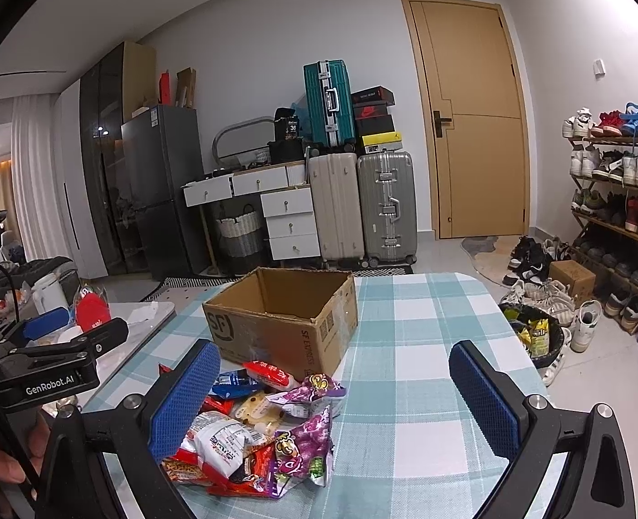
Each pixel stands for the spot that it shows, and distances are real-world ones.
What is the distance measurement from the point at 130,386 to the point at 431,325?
604 mm

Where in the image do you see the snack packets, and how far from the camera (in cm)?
(256, 437), 26.6 cm

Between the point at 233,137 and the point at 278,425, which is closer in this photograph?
the point at 278,425

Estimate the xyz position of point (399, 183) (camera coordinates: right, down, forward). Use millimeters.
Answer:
(682, -651, 2256)

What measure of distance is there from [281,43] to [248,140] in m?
1.170

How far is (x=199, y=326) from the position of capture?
60.6cm

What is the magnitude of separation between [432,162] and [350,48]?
62.60 inches

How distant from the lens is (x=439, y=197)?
298.0cm

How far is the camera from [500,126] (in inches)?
100.99

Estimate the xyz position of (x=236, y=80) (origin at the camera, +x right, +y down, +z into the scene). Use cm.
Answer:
(-90.8, -190.8, 243.7)

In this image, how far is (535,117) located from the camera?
2.356 meters

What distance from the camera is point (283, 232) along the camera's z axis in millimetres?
2476

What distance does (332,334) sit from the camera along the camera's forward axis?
0.407m

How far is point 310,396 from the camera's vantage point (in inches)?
12.54

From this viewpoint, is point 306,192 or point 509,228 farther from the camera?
point 509,228

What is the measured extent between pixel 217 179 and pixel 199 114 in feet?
3.598

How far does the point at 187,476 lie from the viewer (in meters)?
0.212

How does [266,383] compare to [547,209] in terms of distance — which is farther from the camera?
[547,209]
